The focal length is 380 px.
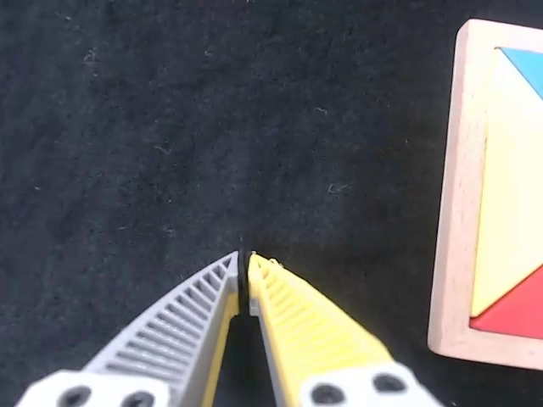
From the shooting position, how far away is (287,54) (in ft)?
0.484

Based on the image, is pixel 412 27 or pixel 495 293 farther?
pixel 412 27

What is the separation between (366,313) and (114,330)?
0.087 meters

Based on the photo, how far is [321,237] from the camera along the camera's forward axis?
137 mm

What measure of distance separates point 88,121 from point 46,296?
0.209ft

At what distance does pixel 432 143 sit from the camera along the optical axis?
0.143m

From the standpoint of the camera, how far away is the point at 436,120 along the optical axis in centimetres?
14.4

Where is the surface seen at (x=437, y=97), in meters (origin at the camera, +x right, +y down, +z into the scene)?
(0.066, -0.038, 0.145)

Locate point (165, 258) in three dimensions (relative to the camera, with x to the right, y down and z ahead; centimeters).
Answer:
(-3.4, 2.1, 13.6)

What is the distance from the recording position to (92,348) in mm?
134

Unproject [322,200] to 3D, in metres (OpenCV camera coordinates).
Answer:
(0.022, 0.001, 0.139)

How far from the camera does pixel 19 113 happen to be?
0.143m

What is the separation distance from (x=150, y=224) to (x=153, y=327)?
0.052 meters

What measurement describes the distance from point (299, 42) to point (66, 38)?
88mm

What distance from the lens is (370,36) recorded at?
150 mm

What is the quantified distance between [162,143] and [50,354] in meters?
0.083

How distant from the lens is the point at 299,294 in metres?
0.103

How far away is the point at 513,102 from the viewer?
136mm

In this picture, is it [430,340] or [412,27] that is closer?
[430,340]

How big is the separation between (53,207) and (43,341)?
47mm
